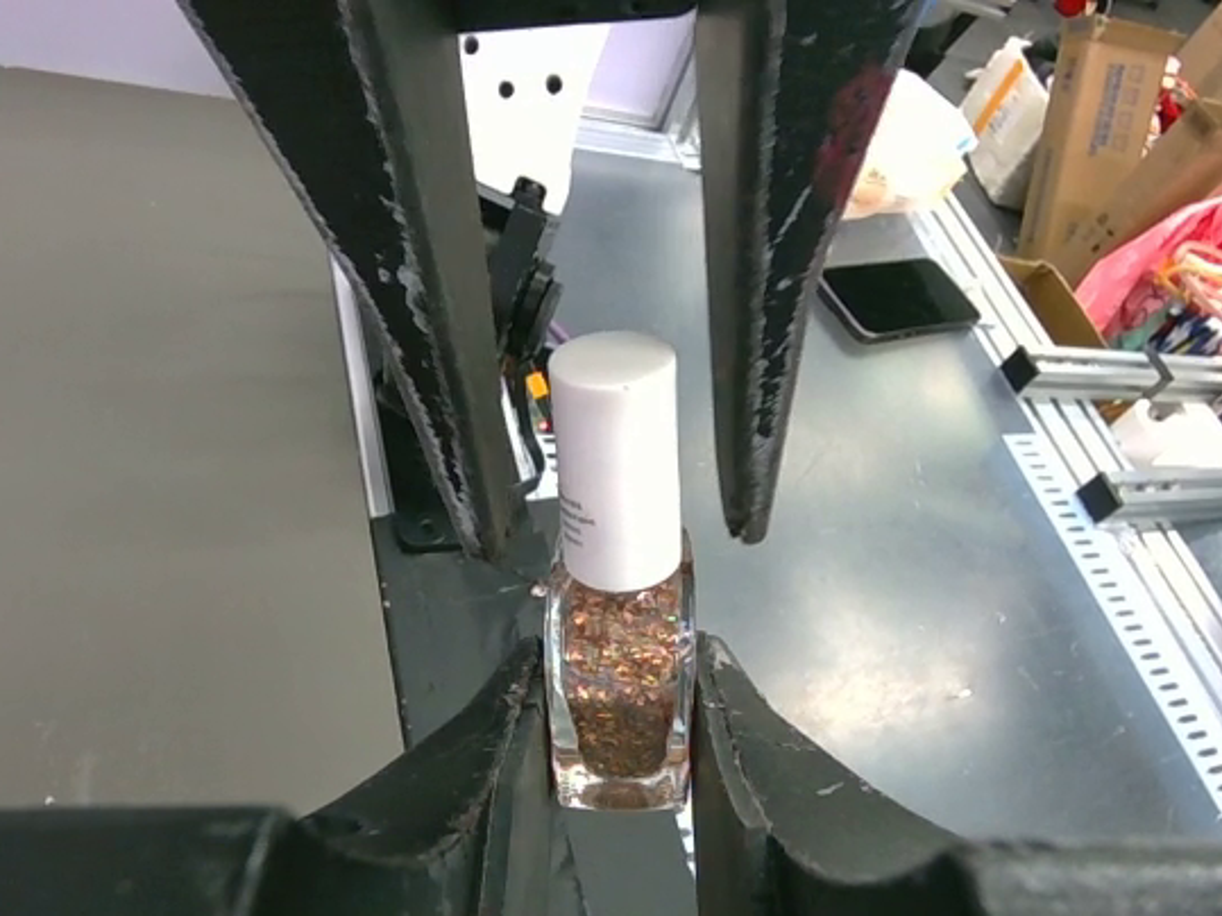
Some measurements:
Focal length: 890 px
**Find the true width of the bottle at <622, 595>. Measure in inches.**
0.7

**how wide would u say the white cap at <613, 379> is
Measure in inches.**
0.6

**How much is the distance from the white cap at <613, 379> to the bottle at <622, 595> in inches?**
1.2

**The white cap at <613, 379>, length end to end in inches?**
1.3

